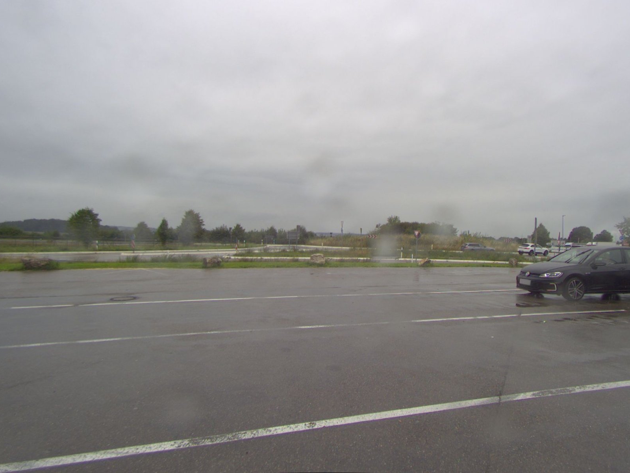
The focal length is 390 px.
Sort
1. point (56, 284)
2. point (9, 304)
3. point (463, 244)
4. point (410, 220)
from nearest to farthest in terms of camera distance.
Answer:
point (9, 304) → point (56, 284) → point (463, 244) → point (410, 220)

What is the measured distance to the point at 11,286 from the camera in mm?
11146

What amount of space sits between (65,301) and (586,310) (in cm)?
1159

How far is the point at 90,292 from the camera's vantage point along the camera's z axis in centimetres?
1041

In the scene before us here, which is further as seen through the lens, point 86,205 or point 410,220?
point 410,220

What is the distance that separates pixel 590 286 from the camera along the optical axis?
10458 mm

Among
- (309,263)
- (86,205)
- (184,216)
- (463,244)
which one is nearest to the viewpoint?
(309,263)

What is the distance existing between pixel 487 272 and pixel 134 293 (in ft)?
46.4

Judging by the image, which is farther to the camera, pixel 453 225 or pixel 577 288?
pixel 453 225

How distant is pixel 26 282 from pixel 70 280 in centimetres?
108

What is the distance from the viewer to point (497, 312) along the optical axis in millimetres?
8016

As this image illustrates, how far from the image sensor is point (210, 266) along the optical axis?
58.6ft

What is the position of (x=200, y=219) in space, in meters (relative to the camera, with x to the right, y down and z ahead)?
(-17.89, -2.59, 61.58)

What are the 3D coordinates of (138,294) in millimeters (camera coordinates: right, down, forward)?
(-4490, 1423, 10005)

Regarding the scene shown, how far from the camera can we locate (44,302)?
879cm

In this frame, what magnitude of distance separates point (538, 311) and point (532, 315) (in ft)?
1.36

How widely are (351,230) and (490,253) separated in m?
34.8

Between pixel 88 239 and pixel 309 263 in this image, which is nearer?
pixel 309 263

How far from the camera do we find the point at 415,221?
7519cm

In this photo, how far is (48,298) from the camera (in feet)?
30.5

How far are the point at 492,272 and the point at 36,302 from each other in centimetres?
1633

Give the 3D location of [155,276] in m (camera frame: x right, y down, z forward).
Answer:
(-5.51, 1.33, 13.65)

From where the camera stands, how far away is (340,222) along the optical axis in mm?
48052
